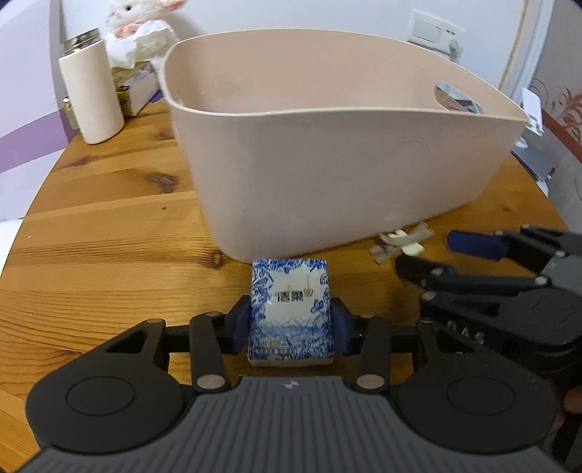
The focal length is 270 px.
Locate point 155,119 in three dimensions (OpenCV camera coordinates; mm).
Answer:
(-186, -159, 313)

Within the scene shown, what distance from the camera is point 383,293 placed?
17.6cm

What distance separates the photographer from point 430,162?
0.137m

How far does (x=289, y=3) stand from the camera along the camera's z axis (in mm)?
395

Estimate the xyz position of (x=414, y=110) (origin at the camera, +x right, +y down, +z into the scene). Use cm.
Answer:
(5.4, -5.4, 10.0)

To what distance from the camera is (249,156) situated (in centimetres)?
10.1

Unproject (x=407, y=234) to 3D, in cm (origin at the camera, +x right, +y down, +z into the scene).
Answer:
(9.5, 0.0, 20.7)

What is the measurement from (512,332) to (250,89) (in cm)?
29.4

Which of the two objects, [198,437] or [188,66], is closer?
[198,437]

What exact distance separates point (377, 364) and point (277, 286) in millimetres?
82

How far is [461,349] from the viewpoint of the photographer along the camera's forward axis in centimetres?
7.2

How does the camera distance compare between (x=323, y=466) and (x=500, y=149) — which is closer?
(x=323, y=466)

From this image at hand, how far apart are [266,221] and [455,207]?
0.186m

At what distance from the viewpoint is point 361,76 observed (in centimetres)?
28.4

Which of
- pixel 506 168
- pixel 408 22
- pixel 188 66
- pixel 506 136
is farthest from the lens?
pixel 408 22

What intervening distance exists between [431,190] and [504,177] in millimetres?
248

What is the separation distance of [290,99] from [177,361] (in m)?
0.278

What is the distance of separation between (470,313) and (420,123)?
0.090 meters

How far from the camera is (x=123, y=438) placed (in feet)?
0.112

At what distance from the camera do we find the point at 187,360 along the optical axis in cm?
13.8

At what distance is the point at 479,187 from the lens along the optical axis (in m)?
0.207

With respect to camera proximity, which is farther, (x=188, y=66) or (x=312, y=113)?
(x=188, y=66)

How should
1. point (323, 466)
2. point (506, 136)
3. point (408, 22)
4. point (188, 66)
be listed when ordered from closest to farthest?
point (323, 466), point (506, 136), point (188, 66), point (408, 22)
